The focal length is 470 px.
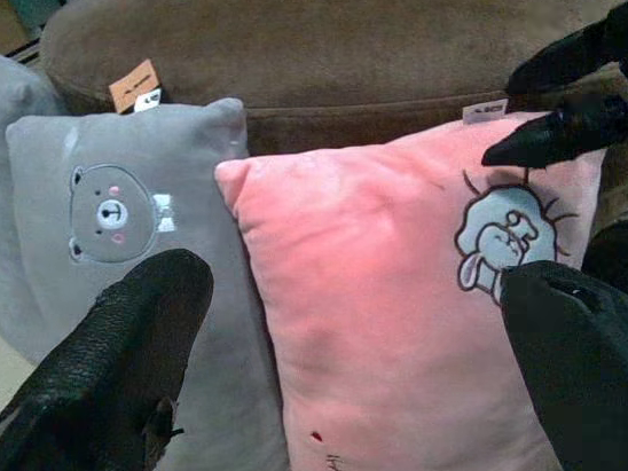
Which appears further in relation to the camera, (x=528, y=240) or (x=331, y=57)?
(x=331, y=57)

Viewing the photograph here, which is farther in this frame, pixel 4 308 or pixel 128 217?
pixel 4 308

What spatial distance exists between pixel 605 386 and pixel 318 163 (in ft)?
0.911

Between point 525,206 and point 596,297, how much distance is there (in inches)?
9.91

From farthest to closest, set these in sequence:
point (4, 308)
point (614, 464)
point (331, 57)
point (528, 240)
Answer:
point (4, 308) > point (331, 57) > point (528, 240) > point (614, 464)

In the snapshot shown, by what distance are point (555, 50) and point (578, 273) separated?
0.232 meters

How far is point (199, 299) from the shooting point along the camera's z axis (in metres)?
0.096

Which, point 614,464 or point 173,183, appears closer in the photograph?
point 614,464

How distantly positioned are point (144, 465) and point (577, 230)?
0.322 m

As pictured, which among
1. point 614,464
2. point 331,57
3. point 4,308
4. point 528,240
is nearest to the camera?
point 614,464

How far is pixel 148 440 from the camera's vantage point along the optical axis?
6.9cm

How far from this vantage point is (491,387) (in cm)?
32.9

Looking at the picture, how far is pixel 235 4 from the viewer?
0.413m

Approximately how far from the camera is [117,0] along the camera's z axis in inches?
19.35

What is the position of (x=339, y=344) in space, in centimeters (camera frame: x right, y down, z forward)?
(1.9, 7.9, 34.0)

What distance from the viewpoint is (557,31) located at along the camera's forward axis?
13.32 inches

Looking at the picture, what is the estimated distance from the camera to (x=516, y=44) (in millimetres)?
338

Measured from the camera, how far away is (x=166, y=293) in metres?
0.078

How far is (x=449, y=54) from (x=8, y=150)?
40.6 cm

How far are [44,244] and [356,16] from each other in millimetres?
315

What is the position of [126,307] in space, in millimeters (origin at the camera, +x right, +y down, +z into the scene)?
(-28, 11, 70)

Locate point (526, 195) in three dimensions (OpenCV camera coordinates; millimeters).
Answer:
(140, -26, 308)

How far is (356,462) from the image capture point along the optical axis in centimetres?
37.3
